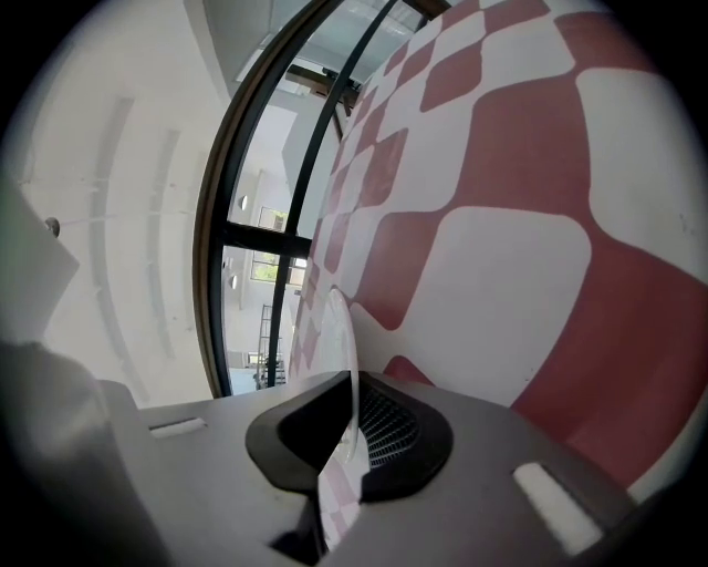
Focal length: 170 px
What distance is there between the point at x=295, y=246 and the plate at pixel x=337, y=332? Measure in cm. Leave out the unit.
33.4
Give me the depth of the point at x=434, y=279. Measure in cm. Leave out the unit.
8.4
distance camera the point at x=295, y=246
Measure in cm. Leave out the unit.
41.5
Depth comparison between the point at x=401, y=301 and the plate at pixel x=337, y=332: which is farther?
plate at pixel x=337, y=332
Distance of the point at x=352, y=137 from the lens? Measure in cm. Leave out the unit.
23.8
